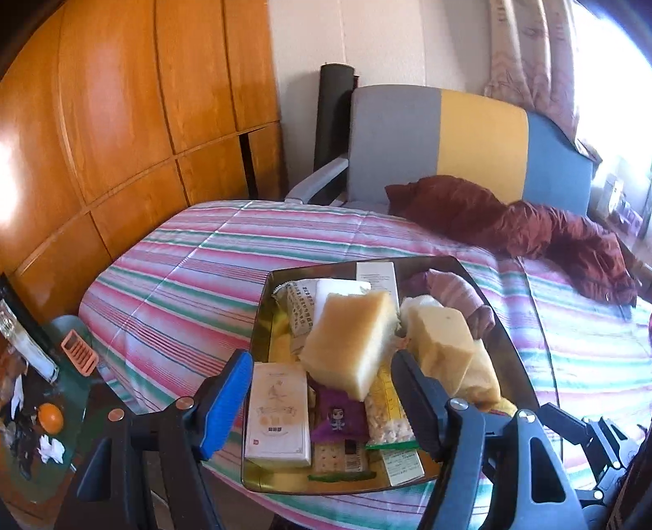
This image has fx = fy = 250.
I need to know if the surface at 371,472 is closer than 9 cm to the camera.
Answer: no
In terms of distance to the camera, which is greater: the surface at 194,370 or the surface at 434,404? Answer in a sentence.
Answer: Of the surface at 194,370 and the surface at 434,404, the one farther from the camera is the surface at 194,370.
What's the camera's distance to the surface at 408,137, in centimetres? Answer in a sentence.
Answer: From the lens, the surface at 408,137 is about 88 cm away.
